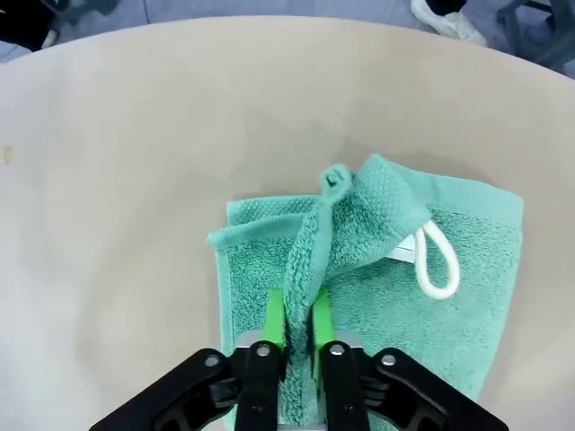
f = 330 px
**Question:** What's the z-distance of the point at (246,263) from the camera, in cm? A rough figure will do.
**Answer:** About 18 cm.

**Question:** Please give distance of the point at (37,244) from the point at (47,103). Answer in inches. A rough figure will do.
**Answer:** It's about 5 in.

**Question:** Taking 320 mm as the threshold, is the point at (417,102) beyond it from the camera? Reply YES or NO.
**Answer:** NO

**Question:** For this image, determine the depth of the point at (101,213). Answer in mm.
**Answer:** Somewhere near 212 mm.

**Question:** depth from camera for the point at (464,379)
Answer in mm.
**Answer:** I'd estimate 161 mm.

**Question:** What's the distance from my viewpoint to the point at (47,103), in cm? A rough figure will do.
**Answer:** Approximately 21 cm.

